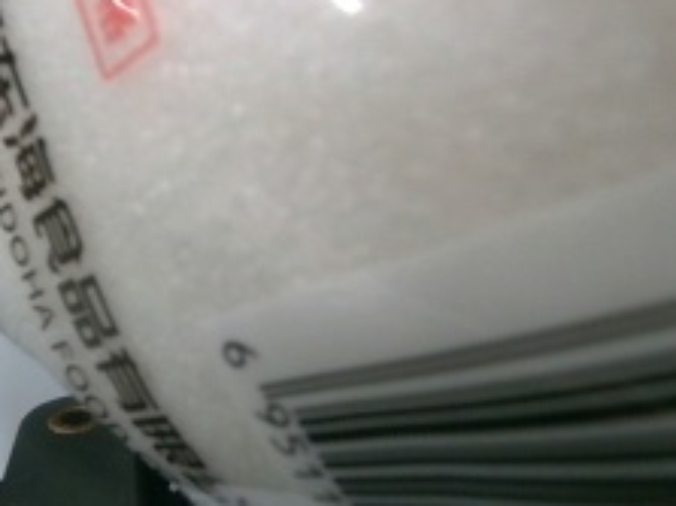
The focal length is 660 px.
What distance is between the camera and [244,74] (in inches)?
1.81

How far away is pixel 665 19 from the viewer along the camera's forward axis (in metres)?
0.04

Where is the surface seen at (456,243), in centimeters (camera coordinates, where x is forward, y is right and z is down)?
(4.4, 0.8, -0.1)

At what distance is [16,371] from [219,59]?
0.723 ft

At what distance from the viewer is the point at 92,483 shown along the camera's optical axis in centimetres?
7.0

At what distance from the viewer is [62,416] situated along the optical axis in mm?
80

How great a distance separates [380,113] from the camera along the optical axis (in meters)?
0.04

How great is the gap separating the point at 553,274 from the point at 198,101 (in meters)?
0.03

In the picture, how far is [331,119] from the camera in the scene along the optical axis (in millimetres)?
45

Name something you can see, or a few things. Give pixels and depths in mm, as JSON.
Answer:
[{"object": "barcoded bag", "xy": [389, 143], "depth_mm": 44}]

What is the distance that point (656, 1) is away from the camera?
0.130ft

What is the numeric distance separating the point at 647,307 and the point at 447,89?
0.060ft

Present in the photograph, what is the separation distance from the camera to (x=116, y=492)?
2.71 inches

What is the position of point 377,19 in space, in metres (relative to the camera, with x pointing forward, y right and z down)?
(0.043, 0.002, -0.015)
